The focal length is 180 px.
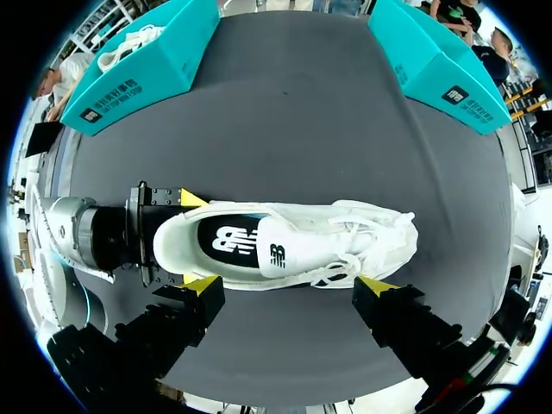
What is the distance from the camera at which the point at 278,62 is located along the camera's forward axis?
242 millimetres

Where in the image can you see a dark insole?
(225,241)

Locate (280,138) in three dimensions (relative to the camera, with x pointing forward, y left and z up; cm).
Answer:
(23.7, 1.2, 10.3)

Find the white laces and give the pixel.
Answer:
(367, 235)

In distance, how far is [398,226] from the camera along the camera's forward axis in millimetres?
175

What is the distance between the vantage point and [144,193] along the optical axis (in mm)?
164

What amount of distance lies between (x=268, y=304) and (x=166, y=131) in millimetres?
320

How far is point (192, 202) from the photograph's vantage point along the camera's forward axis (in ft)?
0.62

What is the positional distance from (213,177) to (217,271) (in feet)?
0.43

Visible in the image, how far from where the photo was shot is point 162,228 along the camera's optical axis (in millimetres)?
121

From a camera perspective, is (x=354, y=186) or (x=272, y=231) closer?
(x=272, y=231)

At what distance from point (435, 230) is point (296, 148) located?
0.28 m

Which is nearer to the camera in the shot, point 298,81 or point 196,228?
point 196,228

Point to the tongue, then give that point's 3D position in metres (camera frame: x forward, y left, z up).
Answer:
(281, 252), at (0.153, 0.007, -0.034)

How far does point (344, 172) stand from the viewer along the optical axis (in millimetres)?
238

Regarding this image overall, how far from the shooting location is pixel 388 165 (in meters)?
0.24

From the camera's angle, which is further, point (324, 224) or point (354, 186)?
point (354, 186)

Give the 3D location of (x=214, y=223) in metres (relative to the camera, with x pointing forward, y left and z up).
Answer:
(0.188, 0.083, -0.013)

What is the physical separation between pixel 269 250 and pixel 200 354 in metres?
0.28

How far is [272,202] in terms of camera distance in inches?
9.22
